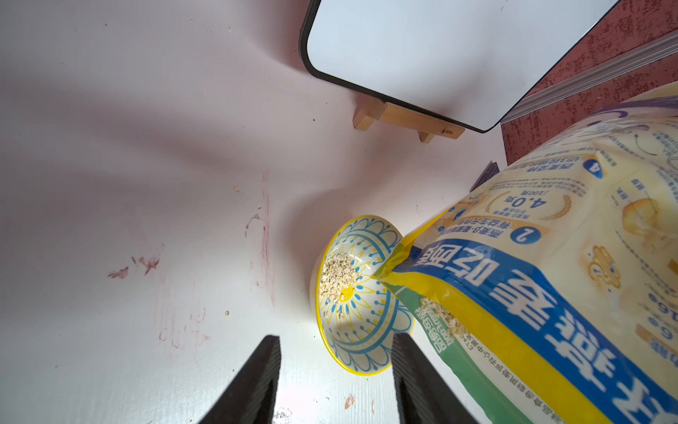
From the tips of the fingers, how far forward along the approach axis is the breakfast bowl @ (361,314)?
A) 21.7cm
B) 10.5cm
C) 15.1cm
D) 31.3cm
B
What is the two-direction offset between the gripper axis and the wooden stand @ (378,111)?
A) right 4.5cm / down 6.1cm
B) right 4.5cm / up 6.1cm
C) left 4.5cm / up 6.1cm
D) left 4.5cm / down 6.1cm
B
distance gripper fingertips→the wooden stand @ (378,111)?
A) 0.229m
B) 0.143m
A
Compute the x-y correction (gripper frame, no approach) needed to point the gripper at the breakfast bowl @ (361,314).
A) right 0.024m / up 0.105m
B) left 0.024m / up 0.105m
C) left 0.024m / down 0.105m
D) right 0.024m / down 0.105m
D
